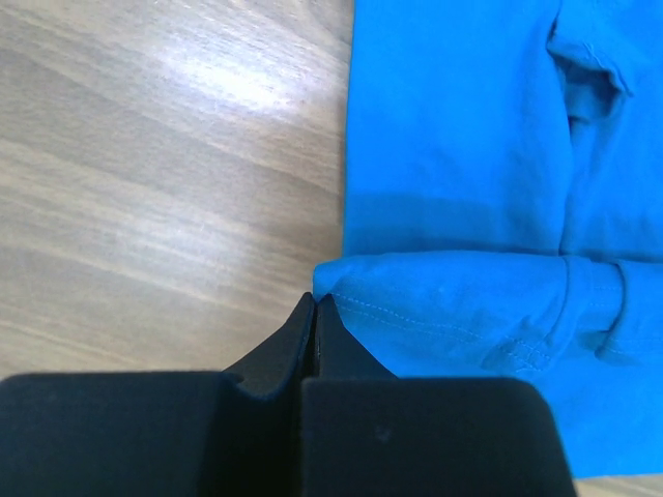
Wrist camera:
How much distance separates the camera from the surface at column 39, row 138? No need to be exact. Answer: The camera sees the surface at column 39, row 138 at a depth of 0.16 m.
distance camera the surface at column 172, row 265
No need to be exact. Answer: The surface at column 172, row 265 sits 0.18 m from the camera.
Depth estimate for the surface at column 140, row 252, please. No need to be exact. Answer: Relative to the camera, the surface at column 140, row 252 sits at a depth of 0.18 m.
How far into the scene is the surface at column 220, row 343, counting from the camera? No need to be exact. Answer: Along the camera's viewing axis, the surface at column 220, row 343 is 0.19 m out.
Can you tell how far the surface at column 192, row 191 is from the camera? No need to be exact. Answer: In this image, the depth of the surface at column 192, row 191 is roughly 0.17 m.
